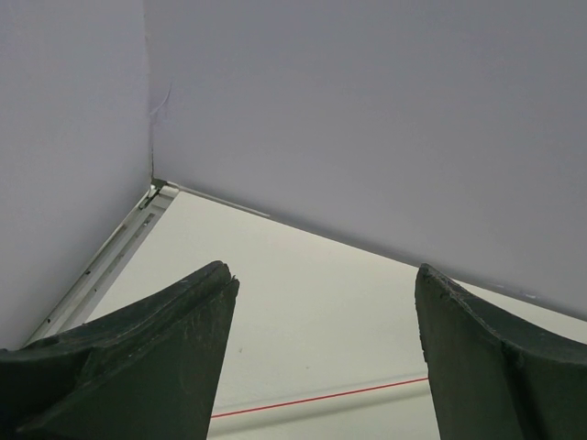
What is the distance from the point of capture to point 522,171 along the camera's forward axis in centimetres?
53.6

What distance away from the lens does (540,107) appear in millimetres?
472

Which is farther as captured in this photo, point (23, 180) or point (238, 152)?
point (238, 152)

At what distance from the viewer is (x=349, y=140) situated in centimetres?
58.1

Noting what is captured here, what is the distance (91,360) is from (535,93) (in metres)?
0.55

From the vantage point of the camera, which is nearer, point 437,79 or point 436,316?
point 436,316

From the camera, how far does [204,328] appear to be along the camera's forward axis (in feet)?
0.39

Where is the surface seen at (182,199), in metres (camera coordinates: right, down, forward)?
(-0.188, -0.035, 0.708)

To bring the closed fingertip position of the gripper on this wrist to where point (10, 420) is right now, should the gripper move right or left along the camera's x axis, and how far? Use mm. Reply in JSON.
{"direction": "left", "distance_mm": 50}

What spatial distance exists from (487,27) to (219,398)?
0.54 m

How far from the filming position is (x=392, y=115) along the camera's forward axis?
0.54 meters

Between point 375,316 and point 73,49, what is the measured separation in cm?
51.0

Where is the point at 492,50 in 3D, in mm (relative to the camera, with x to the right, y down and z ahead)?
(235, -200, 447)

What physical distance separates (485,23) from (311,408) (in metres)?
0.49

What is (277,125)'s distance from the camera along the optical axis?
59.9cm

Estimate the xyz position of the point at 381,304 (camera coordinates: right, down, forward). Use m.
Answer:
(0.140, 0.135, 0.622)

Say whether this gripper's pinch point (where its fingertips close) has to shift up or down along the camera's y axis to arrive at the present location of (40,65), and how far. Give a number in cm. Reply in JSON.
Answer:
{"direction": "up", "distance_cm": 16.5}

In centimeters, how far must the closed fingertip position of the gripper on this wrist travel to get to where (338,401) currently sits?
39.6

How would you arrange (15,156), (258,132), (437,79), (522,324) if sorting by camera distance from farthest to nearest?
(258,132)
(437,79)
(15,156)
(522,324)

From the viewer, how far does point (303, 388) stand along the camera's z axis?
1.671ft

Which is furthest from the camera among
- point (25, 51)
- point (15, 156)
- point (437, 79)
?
point (437, 79)

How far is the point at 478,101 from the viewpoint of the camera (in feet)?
1.61

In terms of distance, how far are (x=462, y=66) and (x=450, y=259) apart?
345 mm

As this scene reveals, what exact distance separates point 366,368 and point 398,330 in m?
0.09

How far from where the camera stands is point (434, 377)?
0.373ft

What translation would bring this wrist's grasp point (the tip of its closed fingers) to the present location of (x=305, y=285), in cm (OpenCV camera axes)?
(0.9, 8.5, 47.6)

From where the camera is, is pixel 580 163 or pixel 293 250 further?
pixel 293 250
